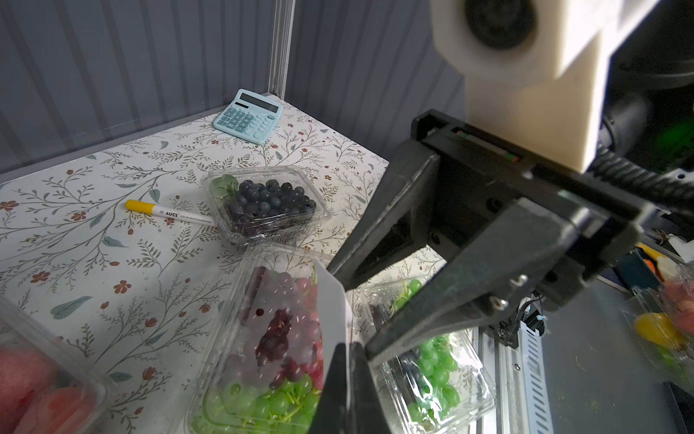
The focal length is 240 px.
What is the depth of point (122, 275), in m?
0.310
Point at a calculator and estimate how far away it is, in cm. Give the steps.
Location: (249, 118)
Edges: (227, 107), (275, 126)
Size in the image = √((275 - 227)² + (126 - 107)²) = 52 px
Actual size ≈ 12.5 cm
Depth = focal length × actual size / size in the image = 240 × 12.5 / 52 = 57.7 cm
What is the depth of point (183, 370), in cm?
26.9
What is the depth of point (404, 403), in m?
0.270
